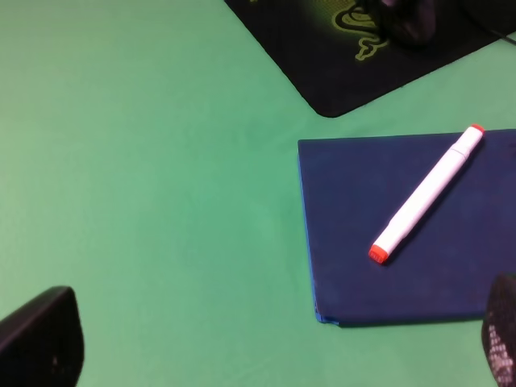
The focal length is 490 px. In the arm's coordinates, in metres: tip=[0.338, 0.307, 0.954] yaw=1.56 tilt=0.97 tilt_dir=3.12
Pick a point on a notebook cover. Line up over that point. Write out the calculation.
Notebook cover: at (357, 181)
Spot straight below the gripper: below the image
Error right in the image ≈ 0.079 m
Error up in the image ≈ 0.187 m
Image right, in the arm's axes = (cos(yaw), sin(yaw)) = (cos(1.56), sin(1.56)) = (0.011, 1.000)
Image up, in the arm's axes = (-sin(yaw), cos(yaw)) = (-1.000, 0.011)
Move = error right · image right + error up · image up = 0.079 · (0.011, 1.000) + 0.187 · (-1.000, 0.011) = (-0.186, 0.081) m
New position = tip + move = (0.338, 0.307) + (-0.186, 0.081) = (0.152, 0.388) m
Distance to move = √((-0.186)² + 0.081²) = 0.203 m
Lined up already (within 0.02 m)? 0.203 ≥ 0.02, so no
